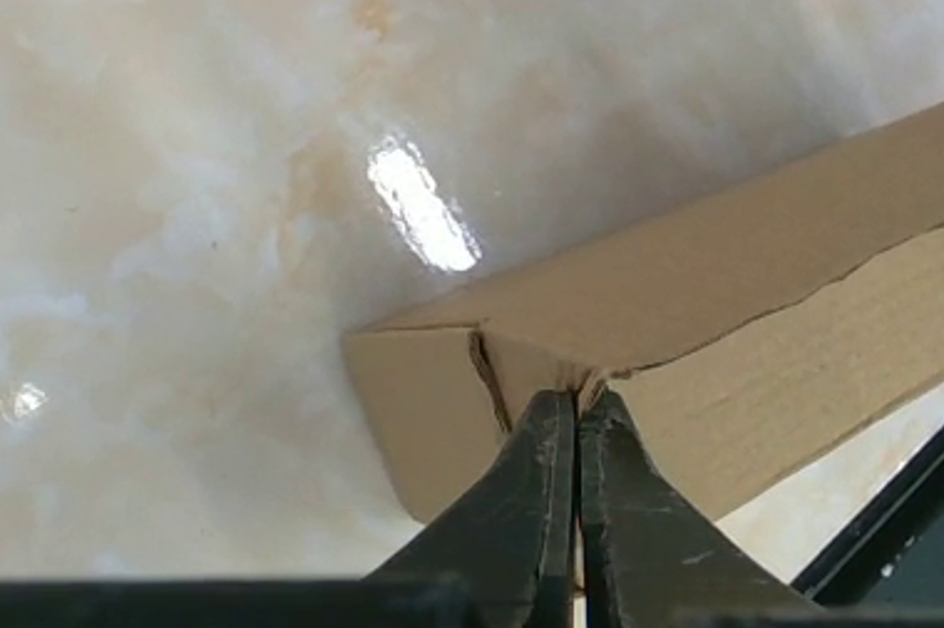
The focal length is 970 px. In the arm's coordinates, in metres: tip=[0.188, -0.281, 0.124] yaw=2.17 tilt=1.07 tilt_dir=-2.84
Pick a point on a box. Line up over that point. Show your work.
Box: pixel (706, 284)
Spot straight below the gripper: (469, 416)
Gap right in the image: about 0.019 m
Gap up in the image: about 0.021 m
Image right, in the arm's axes = (cos(yaw), sin(yaw)) = (cos(2.17), sin(2.17)) = (-0.564, 0.826)
Image up, in the arm's axes = (-sin(yaw), cos(yaw)) = (-0.826, -0.564)
Move = gap right * image right + gap up * image up = 0.019 * (-0.564, 0.826) + 0.021 * (-0.826, -0.564) = (-0.028, 0.004) m
Goal = tip + move = (0.188, -0.281) + (-0.028, 0.004) = (0.160, -0.277) m
Length of the move = sqrt((-0.028)^2 + 0.004^2) = 0.028 m
Lined up to begin with (within 0.02 m)? 0.028 >= 0.02, so no
